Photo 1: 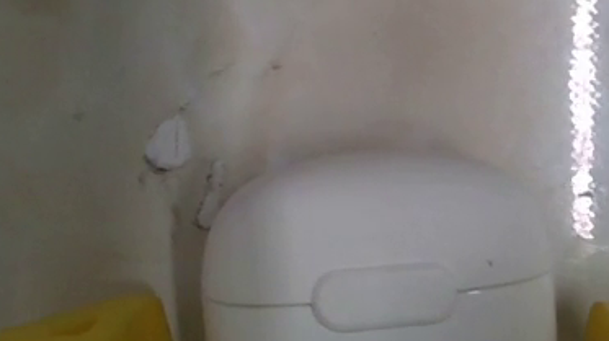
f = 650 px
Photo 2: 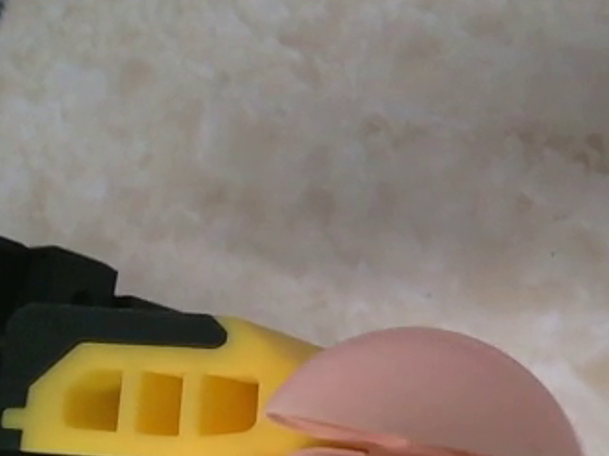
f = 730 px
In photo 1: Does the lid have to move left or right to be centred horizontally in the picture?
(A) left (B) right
A
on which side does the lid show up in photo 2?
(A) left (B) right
B
